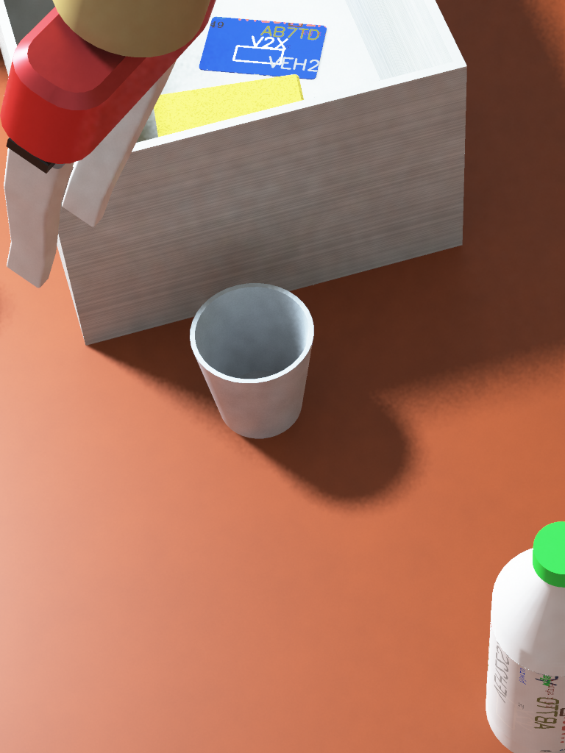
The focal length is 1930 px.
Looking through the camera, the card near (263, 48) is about one hundred forty centimetres away.
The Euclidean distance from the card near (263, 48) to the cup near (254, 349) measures twenty-nine centimetres.
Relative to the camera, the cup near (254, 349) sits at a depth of one hundred twenty-two centimetres.
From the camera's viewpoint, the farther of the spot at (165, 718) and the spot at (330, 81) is the spot at (330, 81).
